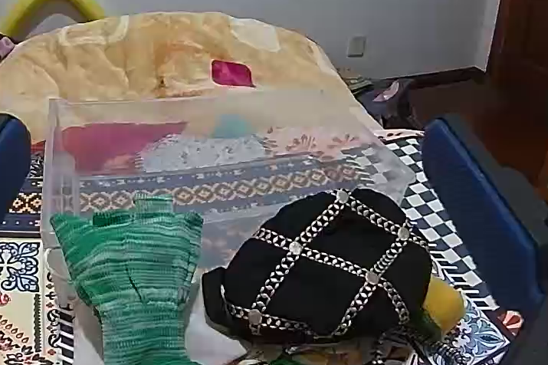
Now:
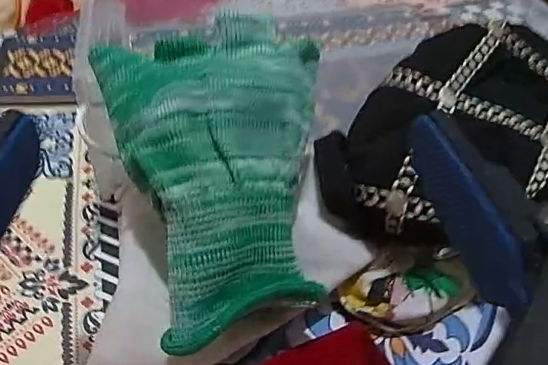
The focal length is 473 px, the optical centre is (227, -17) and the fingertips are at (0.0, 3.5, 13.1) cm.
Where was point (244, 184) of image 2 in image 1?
[148, 302]
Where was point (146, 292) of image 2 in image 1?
out of view
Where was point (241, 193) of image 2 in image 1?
[147, 308]
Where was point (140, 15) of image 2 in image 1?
[89, 157]
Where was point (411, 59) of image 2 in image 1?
[272, 221]
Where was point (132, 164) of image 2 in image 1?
[79, 289]
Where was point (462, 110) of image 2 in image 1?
[305, 257]
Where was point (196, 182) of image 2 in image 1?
[118, 301]
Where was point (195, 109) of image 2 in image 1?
[118, 258]
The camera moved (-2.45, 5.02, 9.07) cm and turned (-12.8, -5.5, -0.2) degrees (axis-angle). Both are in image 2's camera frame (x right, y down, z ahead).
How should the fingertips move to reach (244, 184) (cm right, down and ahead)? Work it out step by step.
In image 1: (148, 302)
Lens distortion: too large to triangulate
Depth ~ 13.4 cm
Right of the camera ~ 0.5 cm
Down from the camera ~ 6.1 cm
From the fingertips = (right, down, depth) - fingertips = (0.5, 6.1, 13.4) - (0.0, 3.5, 13.1) = (0.5, 2.6, 0.3) cm
If I closed now, would that point be between the fingertips? no
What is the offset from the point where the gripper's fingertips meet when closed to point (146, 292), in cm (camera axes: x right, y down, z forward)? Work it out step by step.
In image 1: out of view, so can't triangulate
Depth ~ 14.4 cm
Right of the camera ~ -3.0 cm
Down from the camera ~ 11.3 cm
From the fingertips = (right, down, depth) - fingertips = (-3.0, 11.3, 14.4) - (0.0, 3.5, 13.1) = (-3.0, 7.8, 1.3) cm
If I closed now, would that point be between the fingertips? no
